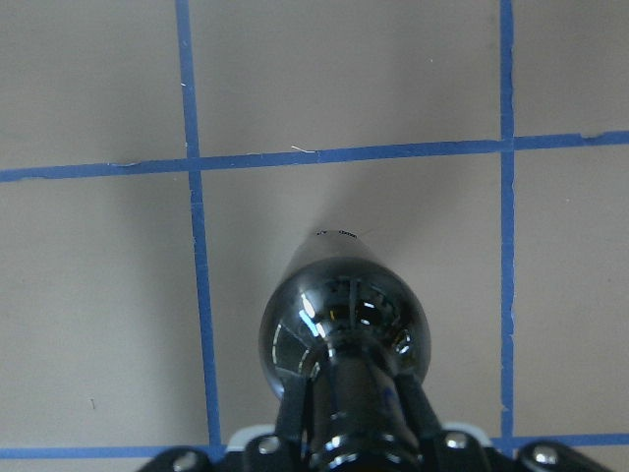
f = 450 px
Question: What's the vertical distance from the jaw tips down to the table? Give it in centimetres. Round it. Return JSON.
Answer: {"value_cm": 20}

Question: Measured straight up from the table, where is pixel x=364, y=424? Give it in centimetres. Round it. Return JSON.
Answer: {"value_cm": 25}

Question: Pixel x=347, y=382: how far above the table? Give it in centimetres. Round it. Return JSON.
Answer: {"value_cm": 23}

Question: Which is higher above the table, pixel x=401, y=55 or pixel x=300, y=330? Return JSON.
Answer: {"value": "pixel x=300, y=330"}

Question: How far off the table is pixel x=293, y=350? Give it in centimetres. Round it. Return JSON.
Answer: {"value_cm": 18}

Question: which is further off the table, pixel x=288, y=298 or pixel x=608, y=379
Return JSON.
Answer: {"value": "pixel x=288, y=298"}

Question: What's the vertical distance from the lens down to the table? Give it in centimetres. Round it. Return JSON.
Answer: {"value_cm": 36}

